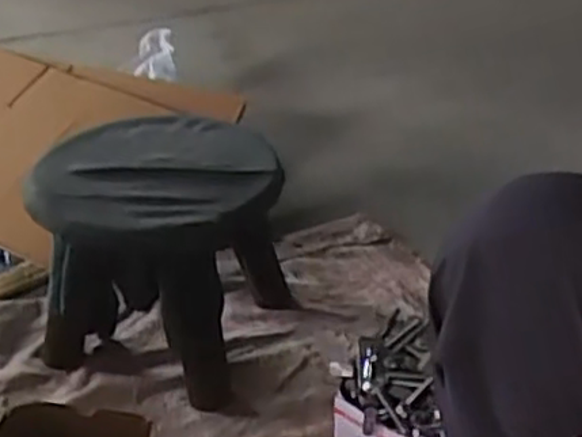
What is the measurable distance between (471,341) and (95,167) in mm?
580

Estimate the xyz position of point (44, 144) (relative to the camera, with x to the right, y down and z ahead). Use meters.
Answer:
(-0.373, -0.112, 1.254)

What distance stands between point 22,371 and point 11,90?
516mm

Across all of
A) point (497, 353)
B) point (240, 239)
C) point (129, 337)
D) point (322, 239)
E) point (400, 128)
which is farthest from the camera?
point (400, 128)

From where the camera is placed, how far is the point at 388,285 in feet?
3.508

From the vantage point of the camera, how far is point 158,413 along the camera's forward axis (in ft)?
2.874

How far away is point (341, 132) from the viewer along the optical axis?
1463 mm

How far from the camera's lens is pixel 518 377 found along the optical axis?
389 mm

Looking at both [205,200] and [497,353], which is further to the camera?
[205,200]

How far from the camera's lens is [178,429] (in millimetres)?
851

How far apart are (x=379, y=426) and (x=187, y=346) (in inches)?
9.79

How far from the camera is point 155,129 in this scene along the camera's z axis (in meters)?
0.964

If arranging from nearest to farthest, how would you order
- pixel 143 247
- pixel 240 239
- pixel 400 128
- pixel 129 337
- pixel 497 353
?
pixel 497 353
pixel 143 247
pixel 240 239
pixel 129 337
pixel 400 128

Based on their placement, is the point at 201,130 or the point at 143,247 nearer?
the point at 143,247

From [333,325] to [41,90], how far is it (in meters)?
0.615

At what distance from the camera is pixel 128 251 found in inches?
31.88

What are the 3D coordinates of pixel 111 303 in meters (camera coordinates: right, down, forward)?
(-0.208, 0.099, 0.968)

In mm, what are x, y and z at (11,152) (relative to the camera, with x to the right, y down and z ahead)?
(-414, -97, 1227)

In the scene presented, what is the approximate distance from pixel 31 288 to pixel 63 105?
1.150ft

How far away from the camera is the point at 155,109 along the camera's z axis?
1328 millimetres

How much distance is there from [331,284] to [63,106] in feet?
1.722

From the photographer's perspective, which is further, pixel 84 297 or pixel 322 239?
pixel 322 239

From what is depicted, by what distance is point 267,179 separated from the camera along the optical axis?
2.847 ft
